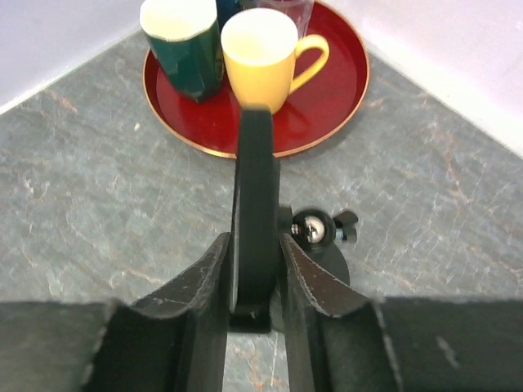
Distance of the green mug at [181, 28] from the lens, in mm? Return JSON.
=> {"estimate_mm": 332}
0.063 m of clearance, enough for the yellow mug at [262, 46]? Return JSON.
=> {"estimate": false}
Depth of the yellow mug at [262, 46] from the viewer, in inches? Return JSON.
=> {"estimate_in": 13.1}
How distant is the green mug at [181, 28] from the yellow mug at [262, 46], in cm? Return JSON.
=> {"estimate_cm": 8.8}
